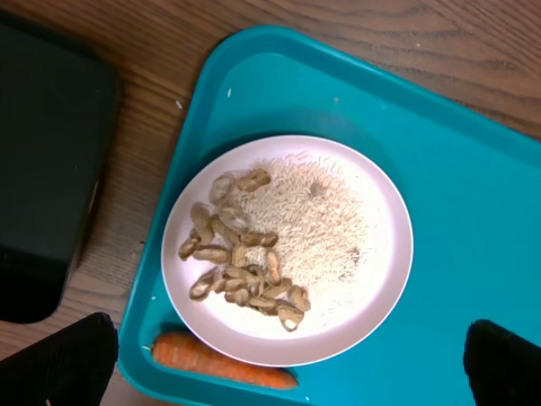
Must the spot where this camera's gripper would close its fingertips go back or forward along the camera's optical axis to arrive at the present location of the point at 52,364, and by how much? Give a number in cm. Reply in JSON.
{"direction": "back", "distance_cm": 2.2}

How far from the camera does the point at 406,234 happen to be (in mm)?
269

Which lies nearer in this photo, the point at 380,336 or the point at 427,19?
the point at 427,19

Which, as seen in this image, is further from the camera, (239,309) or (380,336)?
(380,336)

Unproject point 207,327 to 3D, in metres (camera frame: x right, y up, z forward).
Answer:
(-0.048, -0.097, 0.287)

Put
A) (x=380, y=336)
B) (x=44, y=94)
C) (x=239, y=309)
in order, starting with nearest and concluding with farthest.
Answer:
(x=44, y=94) < (x=239, y=309) < (x=380, y=336)

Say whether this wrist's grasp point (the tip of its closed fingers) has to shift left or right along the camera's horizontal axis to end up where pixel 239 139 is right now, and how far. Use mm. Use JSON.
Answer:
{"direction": "left", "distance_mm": 26}

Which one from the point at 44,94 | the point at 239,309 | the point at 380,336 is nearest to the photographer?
the point at 44,94

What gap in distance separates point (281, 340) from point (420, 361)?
13.9cm

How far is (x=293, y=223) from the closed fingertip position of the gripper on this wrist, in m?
0.176

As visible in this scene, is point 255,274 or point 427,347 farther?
point 427,347

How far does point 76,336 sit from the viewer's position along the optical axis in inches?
3.19

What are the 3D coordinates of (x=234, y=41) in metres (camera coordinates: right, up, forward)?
(-0.022, 0.102, 0.233)

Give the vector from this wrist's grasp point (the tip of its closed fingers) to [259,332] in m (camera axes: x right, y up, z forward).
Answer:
(-0.013, -0.072, 0.205)

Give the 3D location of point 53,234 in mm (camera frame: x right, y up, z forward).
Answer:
(-158, -23, 274)

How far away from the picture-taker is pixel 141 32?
241mm

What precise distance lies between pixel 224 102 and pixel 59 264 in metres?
0.173

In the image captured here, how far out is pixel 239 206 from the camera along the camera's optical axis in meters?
0.266

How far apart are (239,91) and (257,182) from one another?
6.3 cm

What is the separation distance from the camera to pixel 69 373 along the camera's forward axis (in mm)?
78

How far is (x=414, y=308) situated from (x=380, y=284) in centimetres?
5.1

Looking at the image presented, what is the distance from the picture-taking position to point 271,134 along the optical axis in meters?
0.262

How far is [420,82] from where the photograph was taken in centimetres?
26.0

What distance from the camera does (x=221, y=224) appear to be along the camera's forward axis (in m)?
0.269

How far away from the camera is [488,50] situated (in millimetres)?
256

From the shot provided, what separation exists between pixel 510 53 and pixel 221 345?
31.0 centimetres

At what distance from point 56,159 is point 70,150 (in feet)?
0.038
